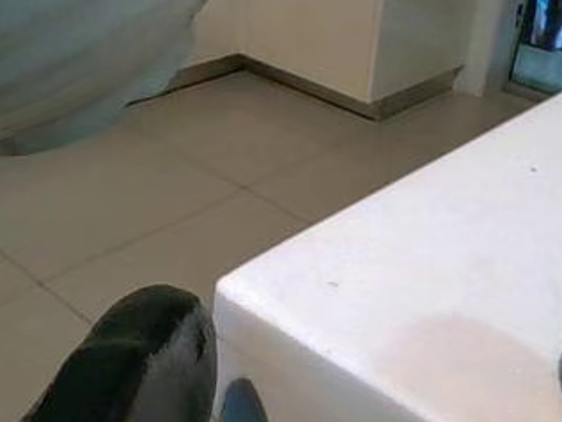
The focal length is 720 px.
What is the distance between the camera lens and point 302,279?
5.57 inches

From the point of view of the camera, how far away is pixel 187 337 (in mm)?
99

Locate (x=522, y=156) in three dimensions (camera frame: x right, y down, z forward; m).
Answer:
(0.066, -0.015, 0.196)

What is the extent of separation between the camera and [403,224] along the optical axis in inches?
6.35

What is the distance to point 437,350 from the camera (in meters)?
0.12

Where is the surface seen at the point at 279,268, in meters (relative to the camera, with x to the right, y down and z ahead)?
(0.000, 0.012, 0.144)

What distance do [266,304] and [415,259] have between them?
1.36 inches

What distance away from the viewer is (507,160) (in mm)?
194

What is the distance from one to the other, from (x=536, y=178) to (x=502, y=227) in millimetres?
31

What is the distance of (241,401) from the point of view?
145 millimetres

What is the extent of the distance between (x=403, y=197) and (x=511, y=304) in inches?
1.79

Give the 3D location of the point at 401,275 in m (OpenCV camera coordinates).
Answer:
(0.024, 0.013, 0.144)

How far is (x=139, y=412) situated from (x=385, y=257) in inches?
3.37

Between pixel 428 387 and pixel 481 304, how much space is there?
0.03 m

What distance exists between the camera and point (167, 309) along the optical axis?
9.9 centimetres

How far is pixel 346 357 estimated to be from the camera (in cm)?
12.2

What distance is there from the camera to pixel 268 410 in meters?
0.14
